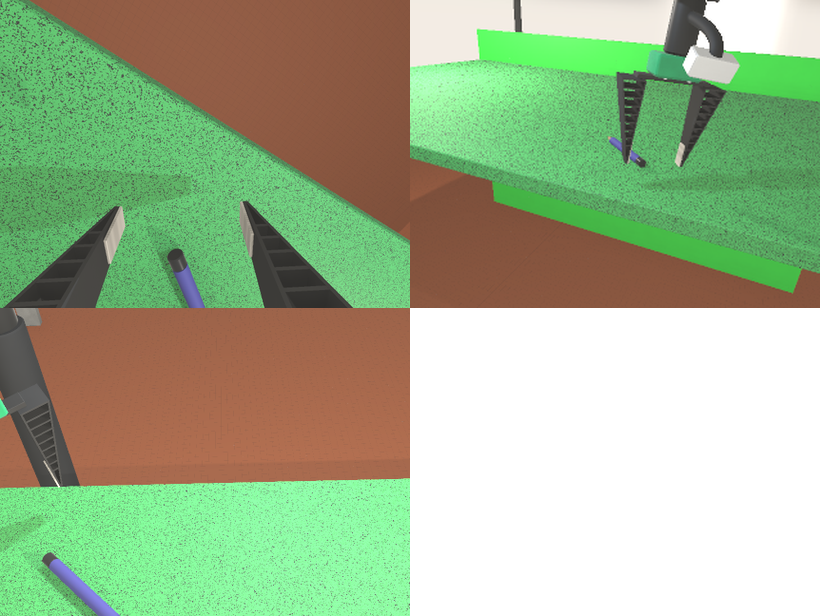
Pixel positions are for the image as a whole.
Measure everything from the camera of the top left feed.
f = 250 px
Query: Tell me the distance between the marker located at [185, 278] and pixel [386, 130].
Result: 1.437 meters
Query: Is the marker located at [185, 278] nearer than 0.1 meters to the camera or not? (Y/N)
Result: N
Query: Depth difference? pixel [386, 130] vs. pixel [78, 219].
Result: 1.083 meters
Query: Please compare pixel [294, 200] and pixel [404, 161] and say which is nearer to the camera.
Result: Pixel [294, 200]
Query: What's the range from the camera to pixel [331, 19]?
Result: 1.047 meters
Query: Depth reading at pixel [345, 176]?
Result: 1.370 meters
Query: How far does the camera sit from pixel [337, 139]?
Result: 1.272 meters
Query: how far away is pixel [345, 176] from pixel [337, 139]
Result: 0.238 meters
